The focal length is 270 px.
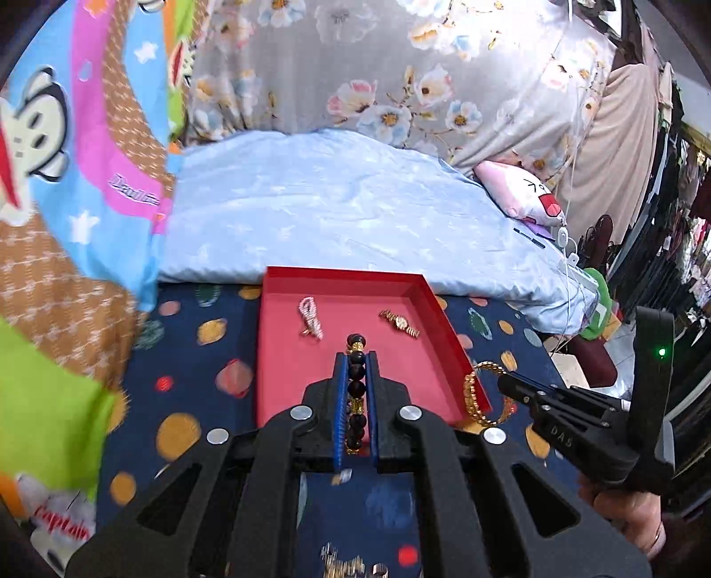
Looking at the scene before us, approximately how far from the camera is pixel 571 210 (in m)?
1.031

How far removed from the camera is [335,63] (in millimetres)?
743

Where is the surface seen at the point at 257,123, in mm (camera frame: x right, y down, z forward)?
(-389, -651, 888)

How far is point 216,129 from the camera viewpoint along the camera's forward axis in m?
0.852

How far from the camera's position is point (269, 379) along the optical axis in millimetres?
286

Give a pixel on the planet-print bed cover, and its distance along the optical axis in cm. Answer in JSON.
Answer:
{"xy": [187, 400], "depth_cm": 23.9}

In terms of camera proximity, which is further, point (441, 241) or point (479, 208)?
point (479, 208)

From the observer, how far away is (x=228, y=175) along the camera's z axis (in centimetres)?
59.0

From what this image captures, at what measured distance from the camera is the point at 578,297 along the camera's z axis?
2.020ft

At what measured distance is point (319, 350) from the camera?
0.335 metres

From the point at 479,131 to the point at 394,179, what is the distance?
565 mm

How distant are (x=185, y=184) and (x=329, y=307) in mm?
460

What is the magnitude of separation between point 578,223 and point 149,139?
1712 mm

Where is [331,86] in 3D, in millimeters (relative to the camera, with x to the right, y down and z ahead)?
(-91, -758, 819)

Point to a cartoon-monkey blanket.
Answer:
(67, 187)

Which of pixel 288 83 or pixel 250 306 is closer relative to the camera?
pixel 250 306

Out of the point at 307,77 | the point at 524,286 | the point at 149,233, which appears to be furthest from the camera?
the point at 307,77

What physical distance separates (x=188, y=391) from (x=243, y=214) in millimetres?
332

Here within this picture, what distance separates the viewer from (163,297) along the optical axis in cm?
33.6

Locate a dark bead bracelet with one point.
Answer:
(357, 391)
